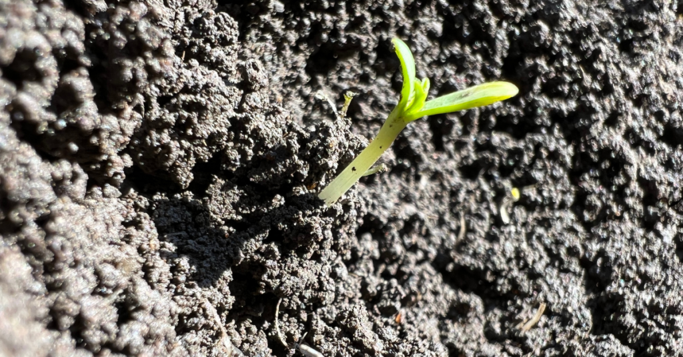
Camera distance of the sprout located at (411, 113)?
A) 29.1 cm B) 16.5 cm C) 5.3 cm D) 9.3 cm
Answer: D
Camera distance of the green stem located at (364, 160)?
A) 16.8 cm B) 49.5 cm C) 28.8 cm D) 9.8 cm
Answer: D
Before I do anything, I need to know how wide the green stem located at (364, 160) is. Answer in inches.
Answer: 0.1 in
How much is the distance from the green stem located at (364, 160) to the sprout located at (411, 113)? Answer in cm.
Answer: 1.1 cm
